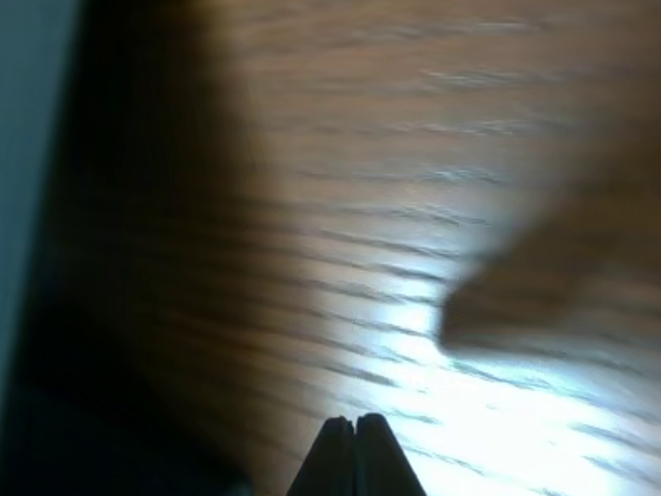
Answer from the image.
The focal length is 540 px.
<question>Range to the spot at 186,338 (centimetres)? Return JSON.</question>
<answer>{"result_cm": 15.1}</answer>
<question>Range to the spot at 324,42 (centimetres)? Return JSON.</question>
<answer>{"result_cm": 9.8}</answer>
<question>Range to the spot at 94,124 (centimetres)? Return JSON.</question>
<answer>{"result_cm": 14.2}</answer>
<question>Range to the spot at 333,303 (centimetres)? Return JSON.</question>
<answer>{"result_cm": 11.7}</answer>
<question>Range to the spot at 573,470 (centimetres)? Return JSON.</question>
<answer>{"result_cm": 9.8}</answer>
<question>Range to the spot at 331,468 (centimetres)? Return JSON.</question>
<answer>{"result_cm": 7.2}</answer>
